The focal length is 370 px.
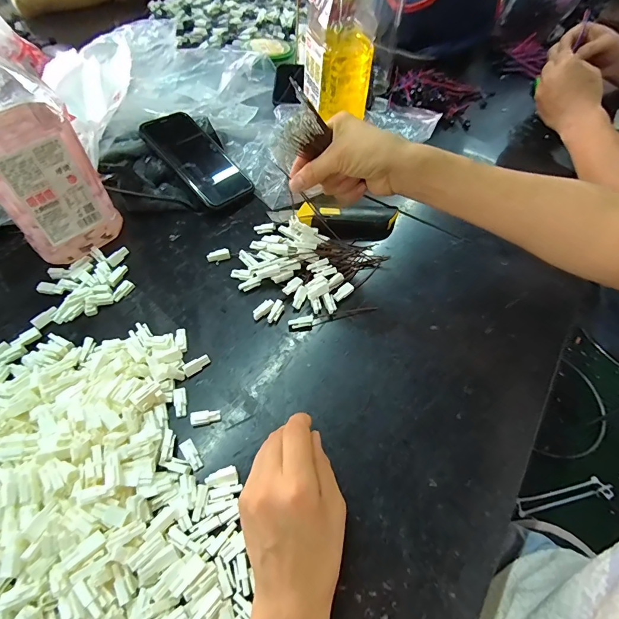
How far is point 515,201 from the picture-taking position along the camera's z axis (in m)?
0.32

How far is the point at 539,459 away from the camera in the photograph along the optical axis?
3.451 feet

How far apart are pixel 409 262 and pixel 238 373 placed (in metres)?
0.24

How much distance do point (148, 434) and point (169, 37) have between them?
714 mm

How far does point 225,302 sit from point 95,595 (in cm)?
25.7

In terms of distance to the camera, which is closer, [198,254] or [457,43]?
[198,254]

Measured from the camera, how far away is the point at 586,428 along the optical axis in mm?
1042

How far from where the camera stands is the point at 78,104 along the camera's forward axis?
0.56 m

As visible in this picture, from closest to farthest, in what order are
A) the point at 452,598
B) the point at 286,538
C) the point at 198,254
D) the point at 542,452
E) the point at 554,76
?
the point at 286,538
the point at 452,598
the point at 198,254
the point at 554,76
the point at 542,452

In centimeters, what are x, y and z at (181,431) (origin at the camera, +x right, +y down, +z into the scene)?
(-11.1, 10.6, 32.2)

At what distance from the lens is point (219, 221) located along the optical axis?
18.94 inches

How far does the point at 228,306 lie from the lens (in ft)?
1.31

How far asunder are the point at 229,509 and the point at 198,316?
0.19m

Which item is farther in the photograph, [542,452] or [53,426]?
[542,452]

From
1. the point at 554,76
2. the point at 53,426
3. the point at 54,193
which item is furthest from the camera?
the point at 554,76

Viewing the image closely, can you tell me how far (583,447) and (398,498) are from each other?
1.03m

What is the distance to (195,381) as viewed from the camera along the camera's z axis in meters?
0.35

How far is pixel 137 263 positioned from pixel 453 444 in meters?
0.39

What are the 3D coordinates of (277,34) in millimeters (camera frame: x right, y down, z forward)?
(-67, -585, 791)

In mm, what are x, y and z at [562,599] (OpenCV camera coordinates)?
(191, 218, 280)

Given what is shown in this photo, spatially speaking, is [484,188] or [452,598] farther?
[484,188]

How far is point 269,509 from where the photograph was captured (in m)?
0.23

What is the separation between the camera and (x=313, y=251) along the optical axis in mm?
423
